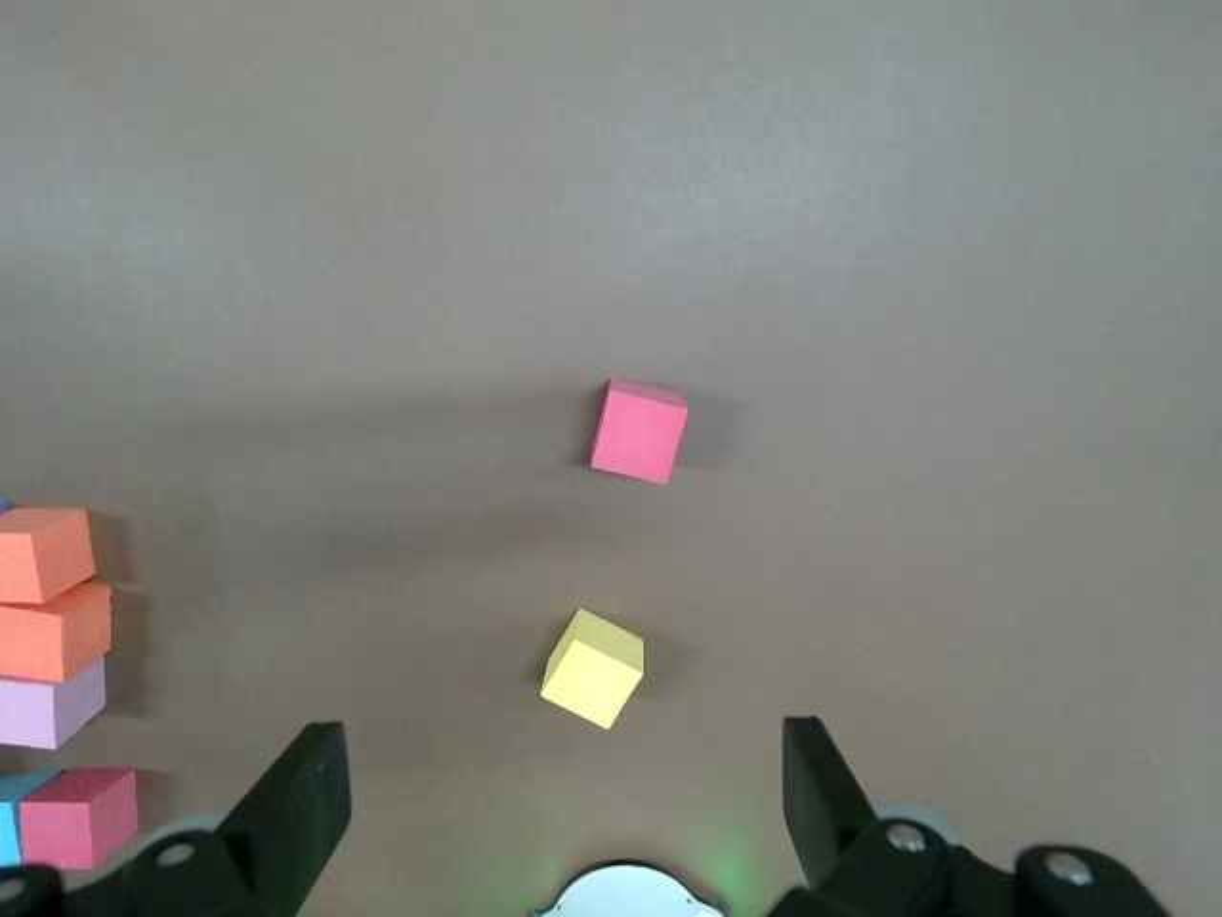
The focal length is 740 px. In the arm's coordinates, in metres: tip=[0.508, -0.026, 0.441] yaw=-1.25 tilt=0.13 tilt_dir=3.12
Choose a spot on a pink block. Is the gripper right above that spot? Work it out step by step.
Pink block: at (642, 421)
Spot straight below the gripper: (618, 419)
Error right in the picture ≈ 0.017 m
Error up in the picture ≈ -0.002 m
Picture right, in the arm's axes = (cos(yaw), sin(yaw)) = (cos(-1.25), sin(-1.25)) = (0.315, -0.949)
Picture up, in the arm's axes = (-sin(yaw), cos(yaw)) = (0.949, 0.315)
Move = error right × picture right + error up × picture up = 0.017 × (0.315, -0.949) + (-0.002) × (0.949, 0.315) = (0.003, -0.017) m
Target = tip + move = (0.508, -0.026) + (0.003, -0.017) = (0.511, -0.043) m
Length of the move = √(0.003² + (-0.017)²) = 0.017 m
Lined up (within 0.02 m)? 0.017 < 0.02, so yes
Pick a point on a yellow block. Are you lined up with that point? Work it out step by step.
Yellow block: at (596, 667)
Spot straight below the gripper: (618, 419)
Error right in the picture ≈ -0.019 m
Error up in the picture ≈ -0.201 m
Picture right, in the arm's axes = (cos(yaw), sin(yaw)) = (cos(-1.25), sin(-1.25)) = (0.315, -0.949)
Picture up, in the arm's axes = (-sin(yaw), cos(yaw)) = (0.949, 0.315)
Move = error right × picture right + error up × picture up = -0.019 × (0.315, -0.949) + (-0.201) × (0.949, 0.315) = (-0.197, -0.045) m
Target = tip + move = (0.508, -0.026) + (-0.197, -0.045) = (0.311, -0.071) m
Length of the move = √((-0.197)² + (-0.045)²) = 0.202 m
Lined up (within 0.02 m)? 0.202 ≥ 0.02, so no
